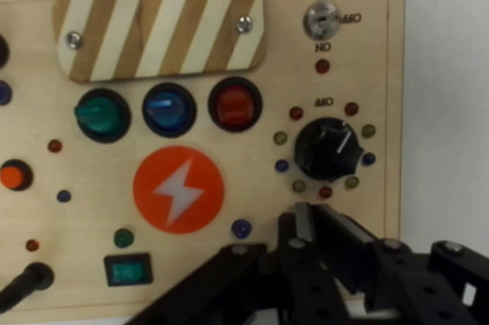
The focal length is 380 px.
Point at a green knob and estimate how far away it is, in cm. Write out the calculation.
Position in the image: (102, 115)
Opposite edges: (83, 95), (123, 135)
Size in pixels = sqrt((123 - 83)^2 + (135 - 95)^2) = 57 px
Actual size: about 2.3 cm
Depth = focal length * actual size / size in pixels = 380 * 2.3 / 57 = 15.3 cm
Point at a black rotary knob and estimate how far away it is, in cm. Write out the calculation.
Position in the image: (326, 151)
Opposite edges: (297, 137), (358, 161)
Size in pixels = sqrt((358 - 297)^2 + (161 - 137)^2) = 66 px
Actual size: about 2.6 cm
Depth = focal length * actual size / size in pixels = 380 * 2.6 / 66 = 15.0 cm
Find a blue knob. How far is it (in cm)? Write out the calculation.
Position in the image: (168, 109)
Opposite edges: (169, 83), (169, 137)
Size in pixels = 137 - 83 = 54 px
Actual size: about 2.2 cm
Depth = focal length * actual size / size in pixels = 380 * 2.2 / 54 = 15.5 cm
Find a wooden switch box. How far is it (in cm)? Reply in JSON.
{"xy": [249, 174], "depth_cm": 16.3}
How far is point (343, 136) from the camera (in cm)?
14.3
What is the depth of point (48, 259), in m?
0.18
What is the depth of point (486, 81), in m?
0.18
